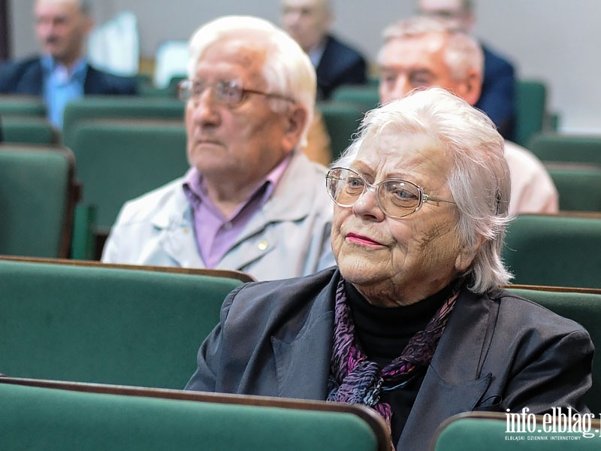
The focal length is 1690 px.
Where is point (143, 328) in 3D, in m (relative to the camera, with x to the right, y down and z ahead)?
(-0.30, 0.20, 3.23)

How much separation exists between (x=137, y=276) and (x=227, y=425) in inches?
53.6

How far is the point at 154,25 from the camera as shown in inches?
607

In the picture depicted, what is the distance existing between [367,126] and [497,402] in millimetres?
668

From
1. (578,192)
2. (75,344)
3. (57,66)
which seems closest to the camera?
(75,344)

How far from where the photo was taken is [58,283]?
3236 mm

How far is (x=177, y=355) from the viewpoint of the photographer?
322cm

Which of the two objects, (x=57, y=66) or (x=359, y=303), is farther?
(x=57, y=66)

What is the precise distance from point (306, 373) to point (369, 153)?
0.43 meters

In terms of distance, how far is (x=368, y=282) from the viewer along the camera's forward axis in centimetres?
285

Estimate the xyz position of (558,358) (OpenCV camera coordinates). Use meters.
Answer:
(0.40, 0.21, 2.62)

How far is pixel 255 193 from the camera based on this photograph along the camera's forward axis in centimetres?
436

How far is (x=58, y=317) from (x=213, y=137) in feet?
4.12

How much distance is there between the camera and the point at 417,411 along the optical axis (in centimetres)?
264

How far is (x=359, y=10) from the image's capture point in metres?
14.4

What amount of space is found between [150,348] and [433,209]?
0.67m

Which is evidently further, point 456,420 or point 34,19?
point 34,19

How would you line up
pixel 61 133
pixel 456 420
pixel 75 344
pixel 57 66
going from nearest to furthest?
pixel 456 420
pixel 75 344
pixel 61 133
pixel 57 66

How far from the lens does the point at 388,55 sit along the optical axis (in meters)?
5.97

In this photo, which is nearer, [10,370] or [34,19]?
[10,370]

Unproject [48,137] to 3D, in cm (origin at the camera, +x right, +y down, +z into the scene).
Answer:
(-95, -33, 637)

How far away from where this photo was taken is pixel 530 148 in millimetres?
6548

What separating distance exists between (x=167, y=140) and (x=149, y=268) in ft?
8.78
